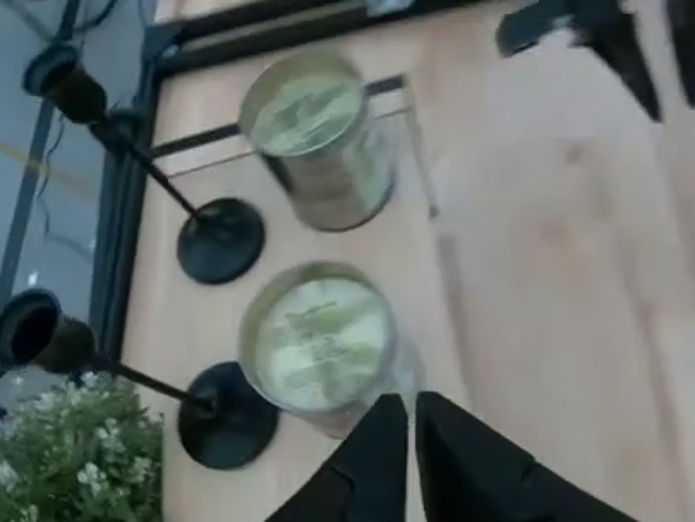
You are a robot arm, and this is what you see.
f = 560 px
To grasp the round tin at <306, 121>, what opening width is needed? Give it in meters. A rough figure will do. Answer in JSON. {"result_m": 0.07}
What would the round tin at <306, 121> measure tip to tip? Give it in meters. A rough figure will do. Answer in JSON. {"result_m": 0.11}
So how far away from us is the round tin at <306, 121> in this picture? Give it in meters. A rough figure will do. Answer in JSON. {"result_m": 0.33}
